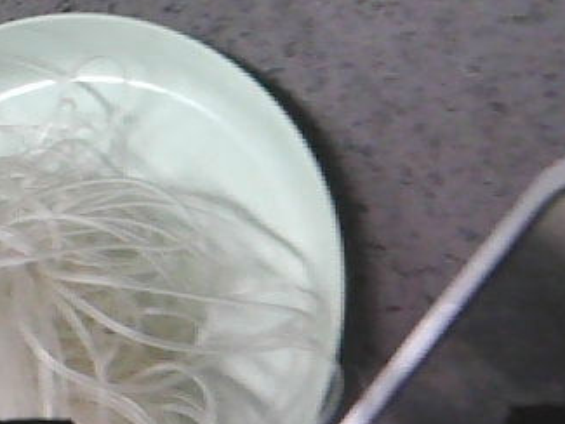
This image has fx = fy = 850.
Distance, the spot at x=369, y=92 to the spot at x=365, y=266? I need it in metres.
=> 0.054
Taking the spot at x=239, y=397 as the closer one, how much farther is the spot at x=115, y=131? I need it in metres.
=> 0.037
Distance between the spot at x=169, y=336 and the spot at x=451, y=127 please
I need it in metres.
=> 0.104
Compute the depth of the spot at x=365, y=266 in camera coordinates. I need it in metres.
=> 0.254
how far apart the spot at x=239, y=397 and the spot at x=115, y=131
I need it in metres.
=> 0.095
What's the depth of the spot at x=169, y=336 in this frame? I need it in metres.
=> 0.241
Is the spot at x=287, y=216 at less than 0.1 meters from the camera? Yes or no?
=> No.
